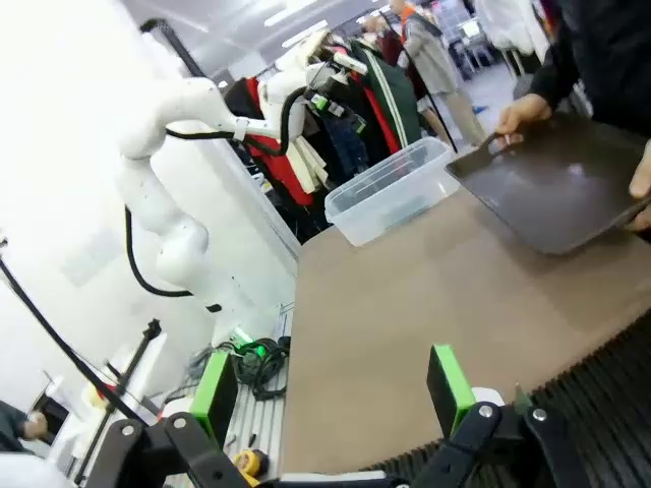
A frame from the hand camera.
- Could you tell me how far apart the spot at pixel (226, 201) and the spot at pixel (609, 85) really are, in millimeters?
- 1851 millimeters
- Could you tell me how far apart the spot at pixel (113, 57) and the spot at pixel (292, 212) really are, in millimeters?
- 1489 millimeters
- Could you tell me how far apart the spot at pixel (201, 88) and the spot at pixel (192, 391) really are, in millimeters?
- 822 millimeters
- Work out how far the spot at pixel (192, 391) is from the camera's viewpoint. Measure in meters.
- 0.962 meters
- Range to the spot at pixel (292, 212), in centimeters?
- 241.1 centimeters
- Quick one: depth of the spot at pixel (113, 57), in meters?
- 1.545 meters
